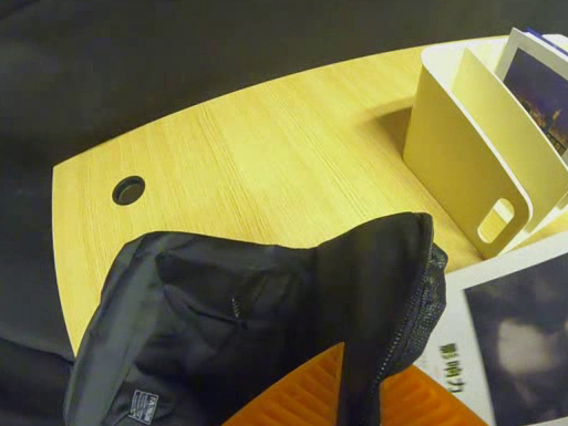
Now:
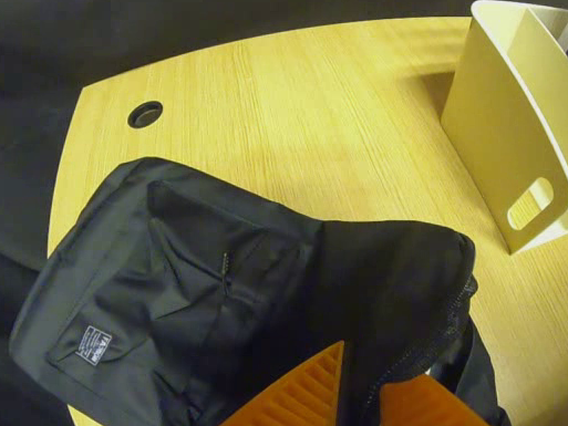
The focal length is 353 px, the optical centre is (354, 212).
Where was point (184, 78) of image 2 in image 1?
[156, 148]
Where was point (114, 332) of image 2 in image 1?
[159, 391]
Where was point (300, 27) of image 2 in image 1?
[255, 84]
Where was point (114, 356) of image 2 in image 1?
[164, 413]
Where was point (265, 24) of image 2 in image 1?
[223, 86]
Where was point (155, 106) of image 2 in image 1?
[136, 181]
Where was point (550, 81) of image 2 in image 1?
[491, 108]
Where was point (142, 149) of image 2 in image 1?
[136, 225]
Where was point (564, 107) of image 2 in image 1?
[508, 131]
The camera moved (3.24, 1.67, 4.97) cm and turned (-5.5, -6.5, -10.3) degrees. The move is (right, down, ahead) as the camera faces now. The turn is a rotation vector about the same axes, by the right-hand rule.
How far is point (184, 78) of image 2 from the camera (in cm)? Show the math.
Match in image 1: (156, 148)
Lens distortion: too large to triangulate
Estimated depth: about 47.9 cm
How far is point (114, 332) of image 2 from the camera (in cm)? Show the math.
Match in image 1: (159, 391)
Lens distortion: too large to triangulate
Estimated depth: about 23.8 cm
